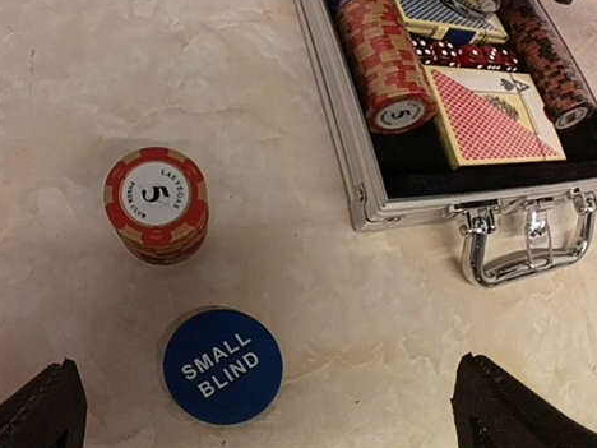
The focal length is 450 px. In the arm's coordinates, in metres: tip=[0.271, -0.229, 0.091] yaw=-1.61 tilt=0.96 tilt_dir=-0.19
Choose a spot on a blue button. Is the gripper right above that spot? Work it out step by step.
Blue button: pixel (222, 355)
Going straight down, the gripper lands at: (222, 390)
Error right in the image ≈ -0.001 m
Error up in the image ≈ 0.015 m
Image right, in the arm's axes = (cos(yaw), sin(yaw)) = (cos(-1.61), sin(-1.61)) = (-0.039, -0.999)
Image up, in the arm's axes = (-sin(yaw), cos(yaw)) = (0.999, -0.039)
Move = error right × image right + error up × image up = -0.001 × (-0.039, -0.999) + 0.015 × (0.999, -0.039) = (0.015, 0.000) m
Goal = tip + move = (0.271, -0.229) + (0.015, 0.000) = (0.286, -0.229) m
Distance to move = √(0.015² + 0.000²) = 0.015 m
Lined up (within 0.02 m)? 0.015 < 0.02, so yes
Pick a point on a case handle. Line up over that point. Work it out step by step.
Case handle: pixel (524, 263)
Going straight down, the gripper lands at: (222, 390)
Error right in the image ≈ 0.160 m
Error up in the image ≈ 0.052 m
Image right, in the arm's axes = (cos(yaw), sin(yaw)) = (cos(-1.61), sin(-1.61)) = (-0.039, -0.999)
Image up, in the arm's axes = (-sin(yaw), cos(yaw)) = (0.999, -0.039)
Move = error right × image right + error up × image up = 0.160 × (-0.039, -0.999) + 0.052 × (0.999, -0.039) = (0.046, -0.162) m
Goal = tip + move = (0.271, -0.229) + (0.046, -0.162) = (0.317, -0.391) m
Distance to move = √(0.046² + (-0.162)²) = 0.168 m
Lined up before the move (within 0.02 m)? 0.168 ≥ 0.02, so no
